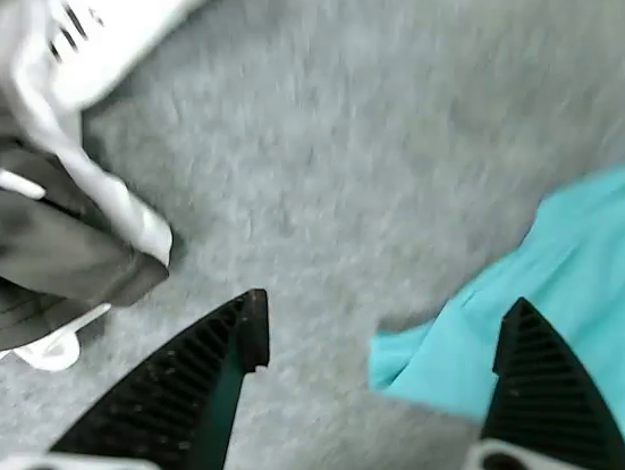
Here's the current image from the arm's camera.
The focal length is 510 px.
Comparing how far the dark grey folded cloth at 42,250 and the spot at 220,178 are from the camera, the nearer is the dark grey folded cloth at 42,250.
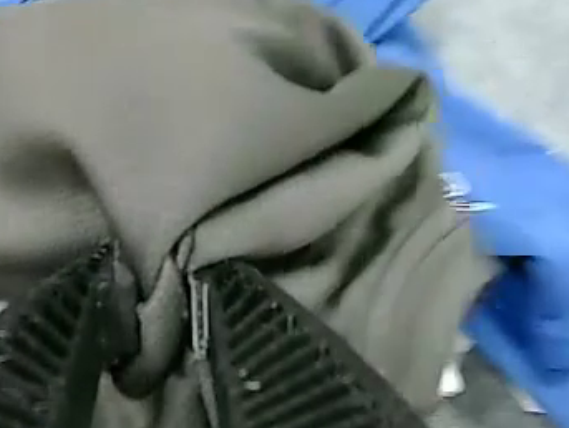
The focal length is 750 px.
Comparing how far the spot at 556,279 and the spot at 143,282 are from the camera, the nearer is the spot at 143,282.
